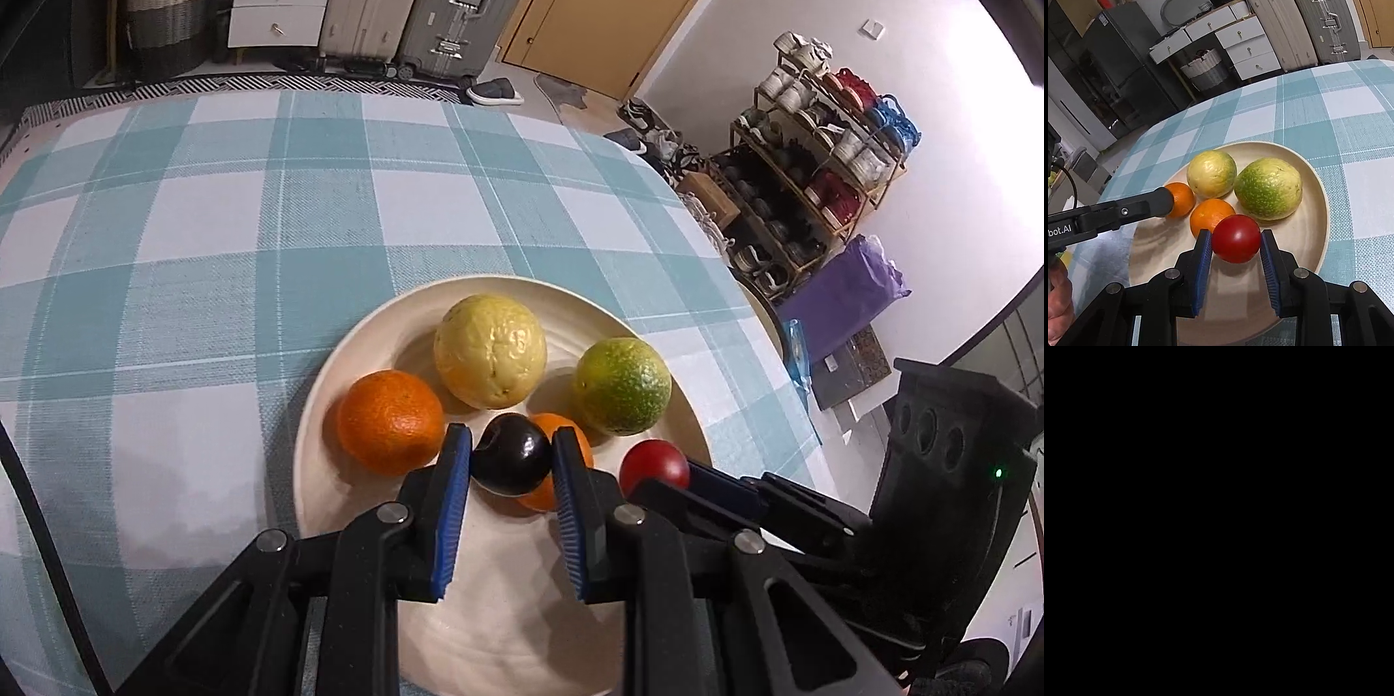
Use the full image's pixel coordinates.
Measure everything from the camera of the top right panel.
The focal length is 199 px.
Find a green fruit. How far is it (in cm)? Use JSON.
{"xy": [1267, 188], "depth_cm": 14.2}
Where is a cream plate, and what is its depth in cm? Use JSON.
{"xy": [1318, 190], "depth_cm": 14.4}
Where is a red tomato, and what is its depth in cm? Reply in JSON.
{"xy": [1236, 239], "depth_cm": 11.9}
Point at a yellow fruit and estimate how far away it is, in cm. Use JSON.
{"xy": [1211, 174], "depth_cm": 18.5}
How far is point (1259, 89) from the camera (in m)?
0.367
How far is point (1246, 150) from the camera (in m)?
0.220
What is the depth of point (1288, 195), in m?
0.140
